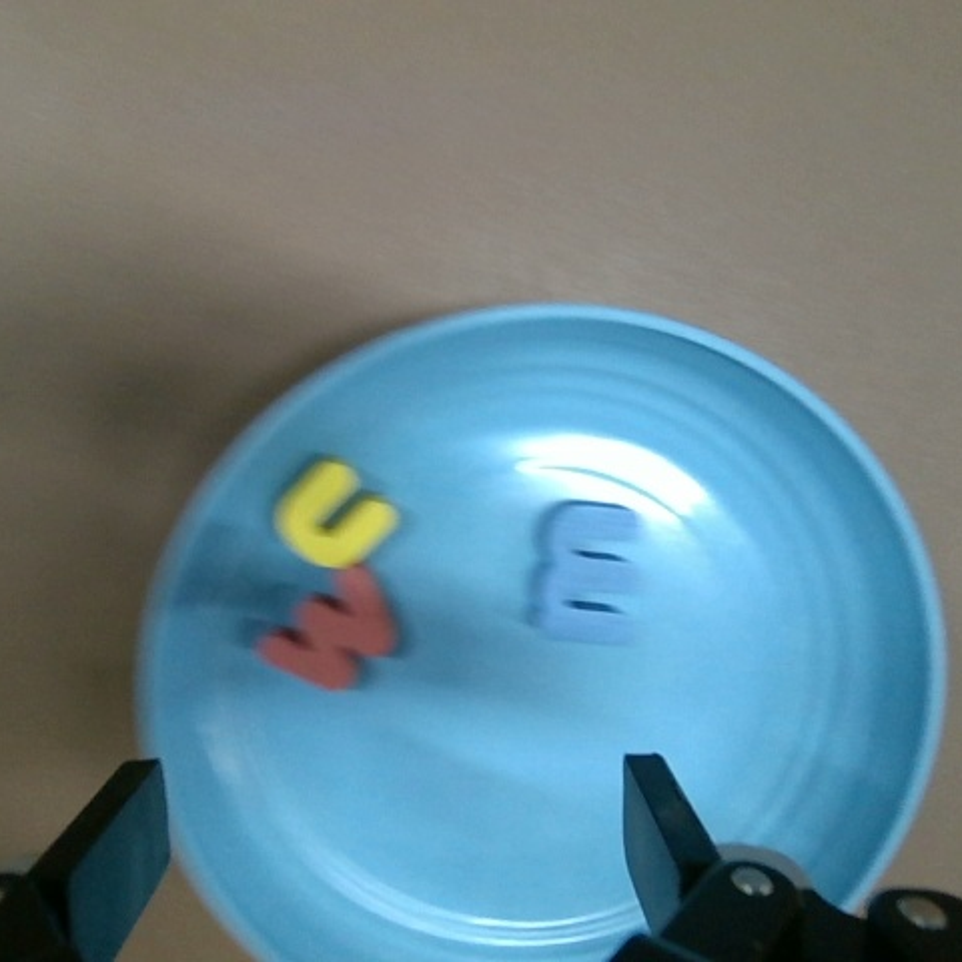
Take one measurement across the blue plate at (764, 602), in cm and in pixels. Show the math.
Real size ≈ 19.4 cm
Opposite edges: (143, 634), (942, 634)
Size in pixels = 942 − 143 = 799 px
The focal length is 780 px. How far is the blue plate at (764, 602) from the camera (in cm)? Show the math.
Distance from the camera = focal length × real size / size in pixels = 780 × 19.4 / 799 = 18.9 cm
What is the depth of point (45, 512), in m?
0.202
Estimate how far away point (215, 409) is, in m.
0.199
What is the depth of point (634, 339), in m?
0.181
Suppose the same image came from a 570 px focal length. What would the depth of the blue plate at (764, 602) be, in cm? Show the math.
Distance from the camera = focal length × real size / size in pixels = 570 × 19.4 / 799 = 13.8 cm
